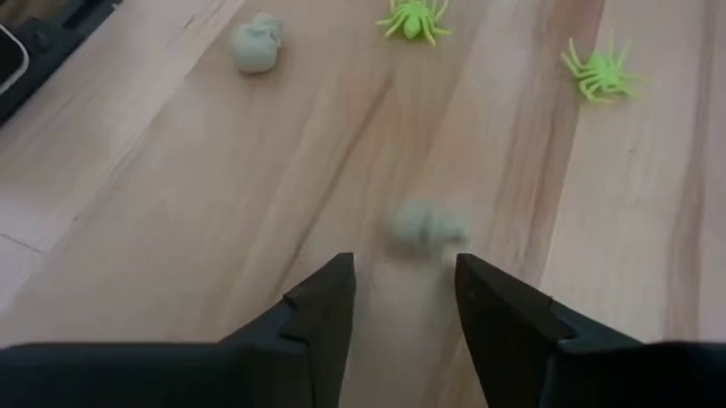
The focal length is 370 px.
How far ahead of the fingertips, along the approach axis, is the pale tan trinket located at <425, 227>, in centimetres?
About 1.7 centimetres.
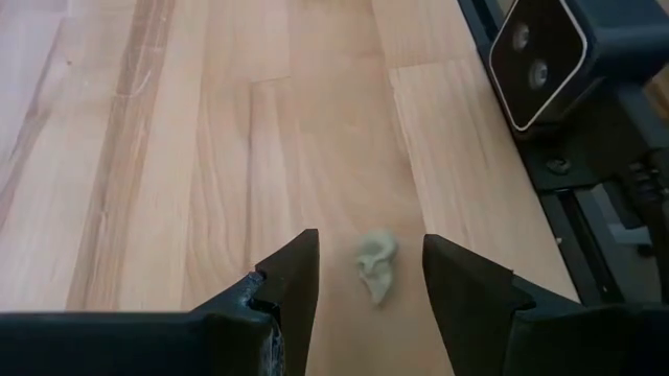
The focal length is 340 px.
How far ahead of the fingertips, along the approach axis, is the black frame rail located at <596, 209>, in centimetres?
About 1.5 centimetres.
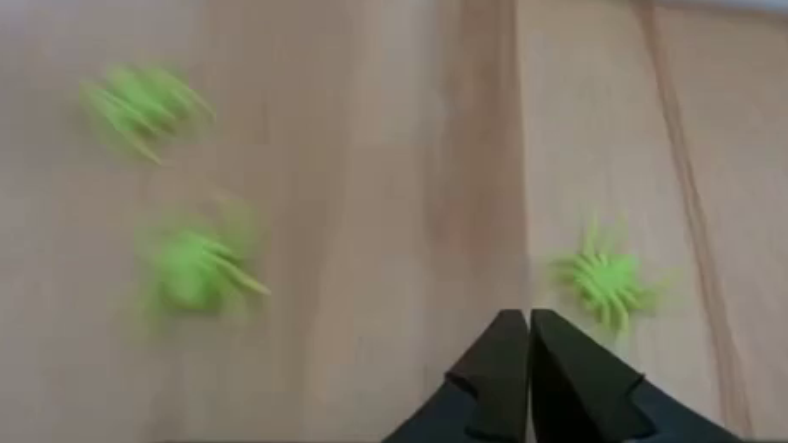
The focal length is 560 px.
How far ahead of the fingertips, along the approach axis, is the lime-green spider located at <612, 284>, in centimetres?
About 2.4 centimetres.
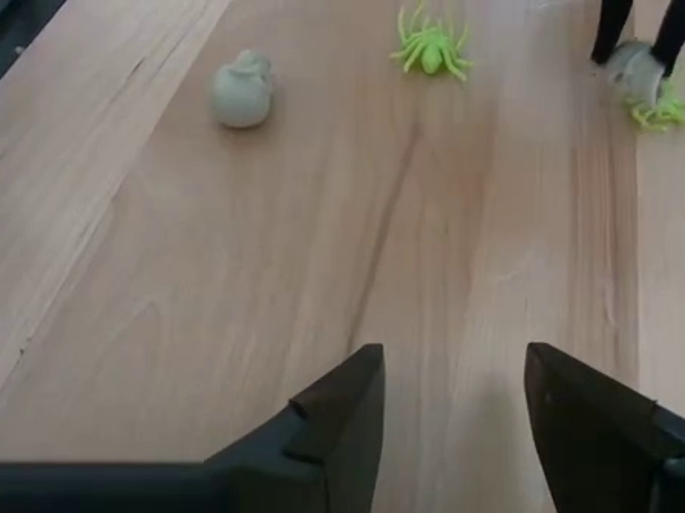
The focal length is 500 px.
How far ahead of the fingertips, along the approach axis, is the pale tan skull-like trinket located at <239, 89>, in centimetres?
About 5.0 centimetres.
